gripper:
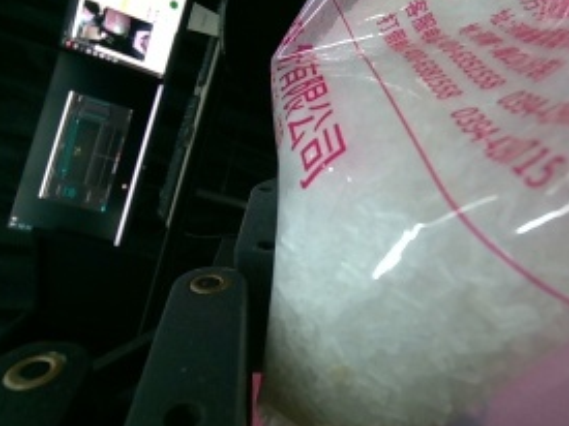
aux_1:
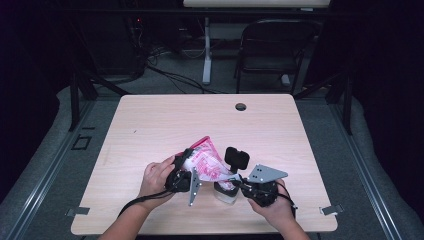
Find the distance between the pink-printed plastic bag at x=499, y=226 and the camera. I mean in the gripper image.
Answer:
Roughly 6.2 cm from the viewpoint.
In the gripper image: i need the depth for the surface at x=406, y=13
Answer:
That's 11.2 cm.
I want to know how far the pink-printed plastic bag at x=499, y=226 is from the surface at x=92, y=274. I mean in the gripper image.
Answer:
About 169.0 cm apart.
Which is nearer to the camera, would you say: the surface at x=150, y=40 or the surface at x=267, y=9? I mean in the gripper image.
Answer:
The surface at x=267, y=9 sits closer.
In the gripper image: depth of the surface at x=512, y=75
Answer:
Somewhere near 7.9 cm.
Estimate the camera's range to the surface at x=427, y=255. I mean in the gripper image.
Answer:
Maybe 6.7 cm.
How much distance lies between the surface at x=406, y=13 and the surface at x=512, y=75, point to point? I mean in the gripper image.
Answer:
I'd say 4.3 cm.
